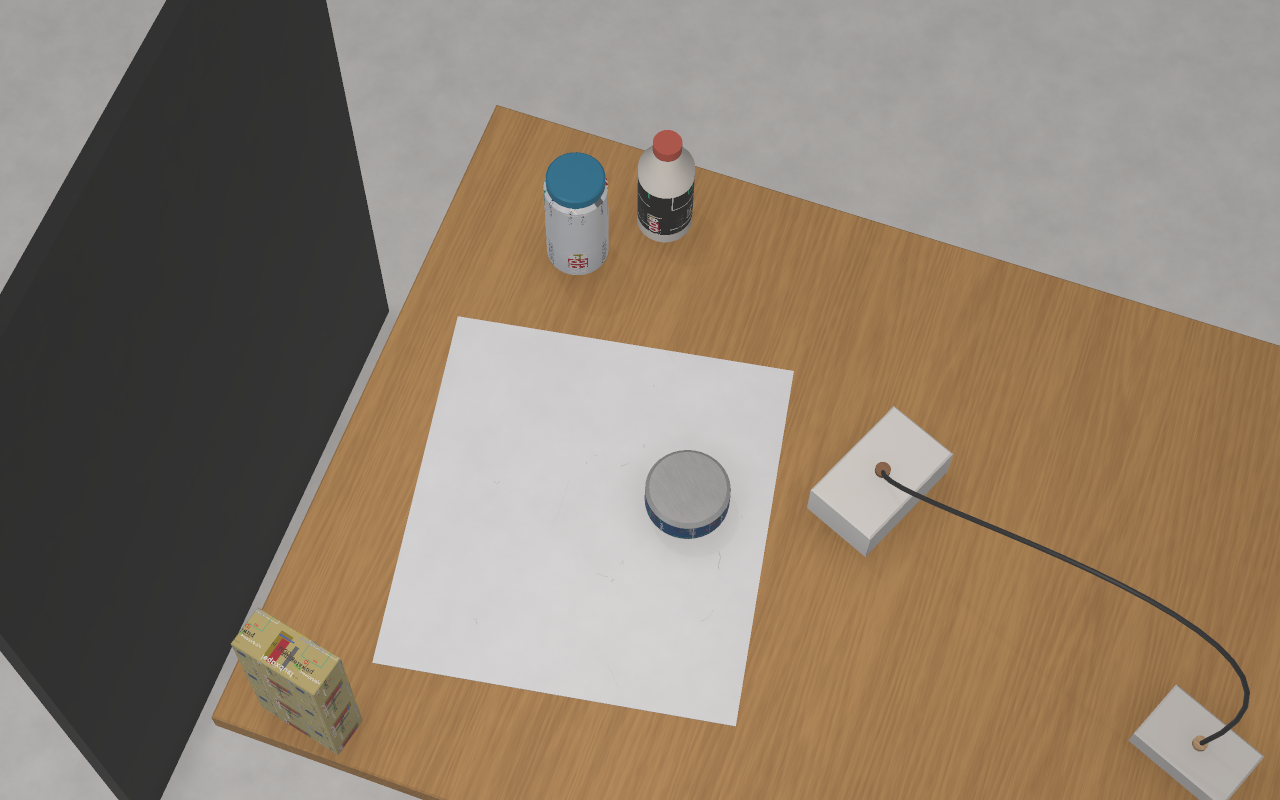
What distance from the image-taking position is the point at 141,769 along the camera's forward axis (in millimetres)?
2475

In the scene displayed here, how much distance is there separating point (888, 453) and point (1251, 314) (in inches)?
41.14

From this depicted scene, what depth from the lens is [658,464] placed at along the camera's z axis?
2073 millimetres

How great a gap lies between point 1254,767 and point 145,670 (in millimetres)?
1215

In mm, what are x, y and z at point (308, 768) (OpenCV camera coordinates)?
(-413, 460, 2603)

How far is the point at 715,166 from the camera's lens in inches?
118.09

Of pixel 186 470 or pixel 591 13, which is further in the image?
pixel 591 13

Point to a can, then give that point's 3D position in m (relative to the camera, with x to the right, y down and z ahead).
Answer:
(687,494), at (0.047, 0.093, 2.059)

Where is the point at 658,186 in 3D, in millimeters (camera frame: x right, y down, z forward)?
(19, -218, 2133)

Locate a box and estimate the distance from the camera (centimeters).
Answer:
(298, 680), 181.8 centimeters

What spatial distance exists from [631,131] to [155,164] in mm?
1169

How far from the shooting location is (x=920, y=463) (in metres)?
2.062

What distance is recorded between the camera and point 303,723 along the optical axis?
6.376 feet

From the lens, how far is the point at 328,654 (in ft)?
6.001

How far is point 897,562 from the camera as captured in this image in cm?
206.8

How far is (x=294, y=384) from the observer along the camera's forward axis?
8.461ft

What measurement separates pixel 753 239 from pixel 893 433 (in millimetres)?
288

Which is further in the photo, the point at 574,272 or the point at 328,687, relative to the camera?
the point at 574,272

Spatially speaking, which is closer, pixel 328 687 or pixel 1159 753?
pixel 328 687
